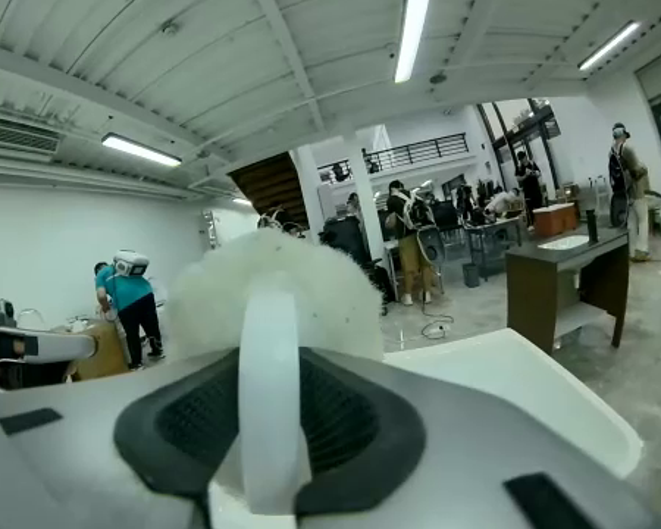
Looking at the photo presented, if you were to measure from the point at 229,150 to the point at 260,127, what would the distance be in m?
0.785

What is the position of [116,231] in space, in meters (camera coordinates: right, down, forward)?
(-3.087, -0.404, 2.261)

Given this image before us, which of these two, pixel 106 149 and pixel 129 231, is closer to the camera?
pixel 106 149

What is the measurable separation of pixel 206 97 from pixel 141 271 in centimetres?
206.4

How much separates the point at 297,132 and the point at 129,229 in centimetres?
308.1

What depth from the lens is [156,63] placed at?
987mm

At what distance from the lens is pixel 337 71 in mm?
1934

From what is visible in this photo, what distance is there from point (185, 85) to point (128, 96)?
58.3cm

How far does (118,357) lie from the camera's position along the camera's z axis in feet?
5.323

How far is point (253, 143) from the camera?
304.1cm

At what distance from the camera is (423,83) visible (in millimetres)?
2495

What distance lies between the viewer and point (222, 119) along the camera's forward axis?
86.05 inches

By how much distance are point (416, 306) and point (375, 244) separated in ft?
3.257

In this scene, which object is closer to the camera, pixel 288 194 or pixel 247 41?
pixel 247 41

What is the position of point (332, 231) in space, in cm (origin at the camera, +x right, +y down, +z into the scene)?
(2.9, -35.0, 237.7)

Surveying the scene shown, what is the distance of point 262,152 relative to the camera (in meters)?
3.068

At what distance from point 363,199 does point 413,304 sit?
1.554 metres

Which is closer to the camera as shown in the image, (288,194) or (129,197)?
(129,197)

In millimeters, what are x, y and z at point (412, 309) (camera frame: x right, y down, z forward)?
(973, 535, 2682)

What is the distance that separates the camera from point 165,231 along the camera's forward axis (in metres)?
3.270

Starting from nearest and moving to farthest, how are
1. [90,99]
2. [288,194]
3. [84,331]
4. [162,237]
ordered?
[90,99]
[84,331]
[162,237]
[288,194]

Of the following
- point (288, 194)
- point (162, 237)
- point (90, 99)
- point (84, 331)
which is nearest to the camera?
point (90, 99)

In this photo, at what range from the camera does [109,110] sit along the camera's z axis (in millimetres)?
1033
